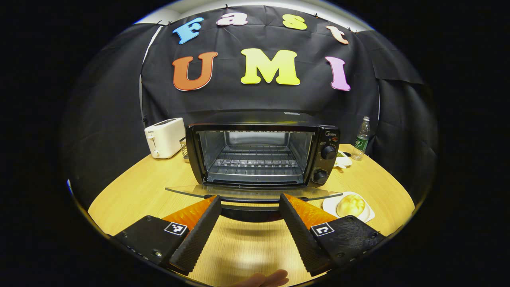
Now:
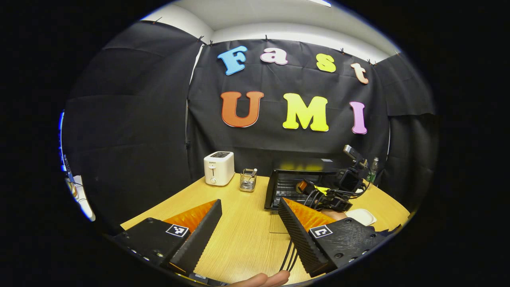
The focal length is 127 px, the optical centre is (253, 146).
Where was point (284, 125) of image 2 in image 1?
[243, 80]
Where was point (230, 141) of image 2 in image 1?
[183, 107]
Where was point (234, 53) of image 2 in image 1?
[189, 25]
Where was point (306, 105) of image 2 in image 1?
[270, 58]
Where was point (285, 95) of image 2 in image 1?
[243, 51]
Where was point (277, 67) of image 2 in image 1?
[234, 28]
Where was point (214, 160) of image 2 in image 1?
[153, 129]
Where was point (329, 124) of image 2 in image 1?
[300, 77]
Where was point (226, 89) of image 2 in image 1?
[178, 57]
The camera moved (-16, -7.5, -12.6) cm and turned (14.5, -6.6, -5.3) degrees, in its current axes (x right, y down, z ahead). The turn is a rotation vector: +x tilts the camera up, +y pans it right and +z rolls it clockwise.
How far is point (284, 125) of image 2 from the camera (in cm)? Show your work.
In image 1: (243, 80)
Lens distortion: too large to triangulate
Estimated depth ≈ 80.6 cm
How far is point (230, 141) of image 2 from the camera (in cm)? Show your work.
In image 1: (183, 107)
Lens distortion: too large to triangulate
Estimated depth ≈ 86.5 cm
